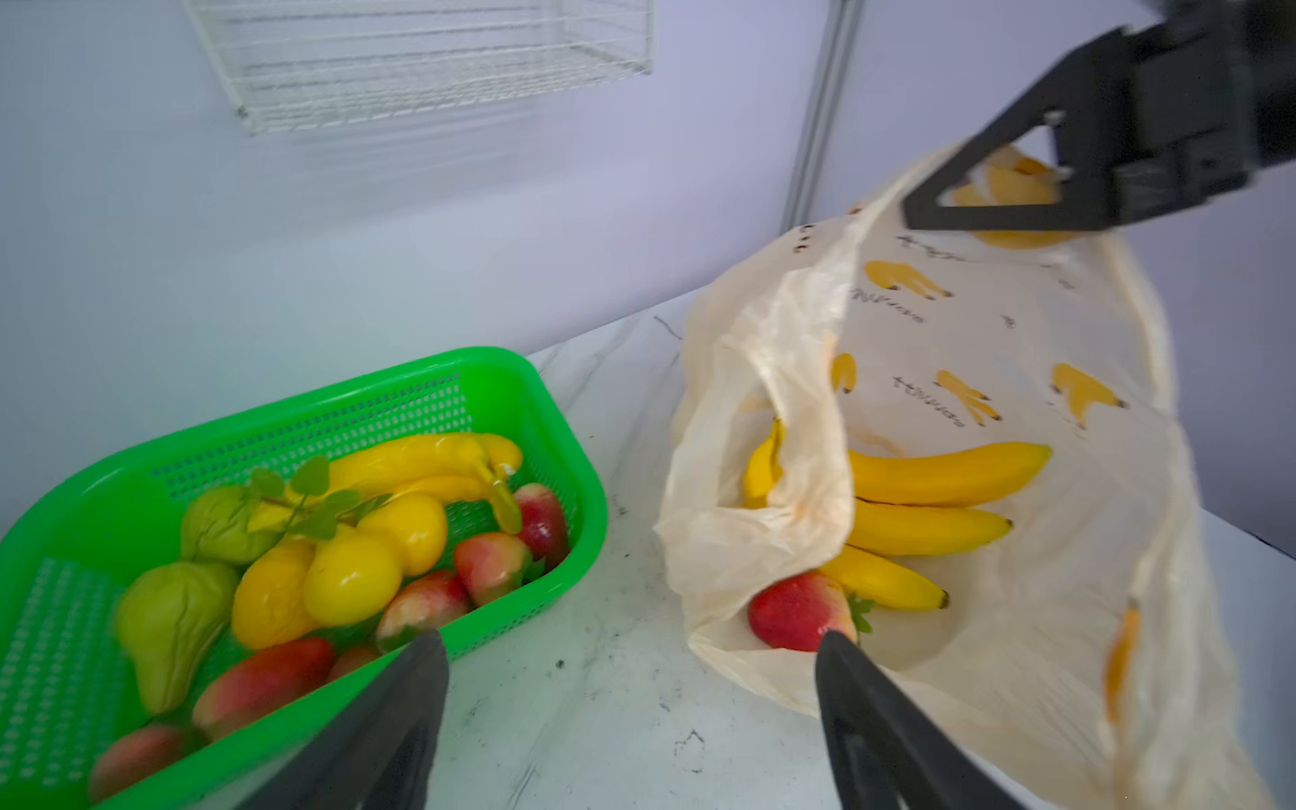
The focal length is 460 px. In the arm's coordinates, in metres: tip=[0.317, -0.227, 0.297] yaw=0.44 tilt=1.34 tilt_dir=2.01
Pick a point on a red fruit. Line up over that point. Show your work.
Red fruit: pixel (794, 609)
Where the gripper would land: below the image
Error right in the image: about 0.124 m
Error up in the image: about 0.124 m
Image right, in the arm's axes = (cos(yaw), sin(yaw)) = (cos(0.44), sin(0.44)) = (0.905, 0.426)
Image up, in the arm's axes = (-sin(yaw), cos(yaw)) = (-0.426, 0.905)
Move = error right * image right + error up * image up = 0.124 * (0.905, 0.426) + 0.124 * (-0.426, 0.905) = (0.059, 0.165) m
Goal = tip + move = (0.317, -0.227) + (0.059, 0.165) = (0.376, -0.062) m
Length of the move = sqrt(0.059^2 + 0.165^2) = 0.175 m
Lined up before moving (within 0.02 m)? 0.175 >= 0.02, so no
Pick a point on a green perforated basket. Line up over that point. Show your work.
Green perforated basket: pixel (420, 372)
Where the gripper would land: below the image
Error right in the image: about -0.199 m
Error up in the image: about 0.312 m
Image right, in the arm's axes = (cos(yaw), sin(yaw)) = (cos(0.44), sin(0.44)) = (0.905, 0.426)
Image up, in the arm's axes = (-sin(yaw), cos(yaw)) = (-0.426, 0.905)
Move = error right * image right + error up * image up = -0.199 * (0.905, 0.426) + 0.312 * (-0.426, 0.905) = (-0.313, 0.198) m
Goal = tip + move = (0.317, -0.227) + (-0.313, 0.198) = (0.004, -0.029) m
Length of the move = sqrt((-0.313)^2 + 0.198^2) = 0.370 m
Lined up before moving (within 0.02 m)? 0.370 >= 0.02, so no
